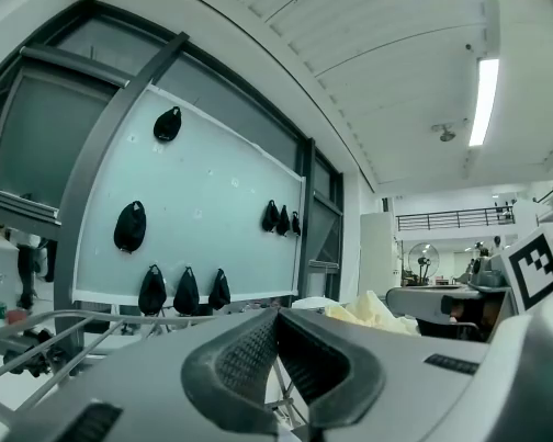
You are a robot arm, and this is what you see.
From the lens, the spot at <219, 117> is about 1.17 m away.
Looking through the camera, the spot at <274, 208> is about 1.39 m away.
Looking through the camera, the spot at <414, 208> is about 5.74 m away.
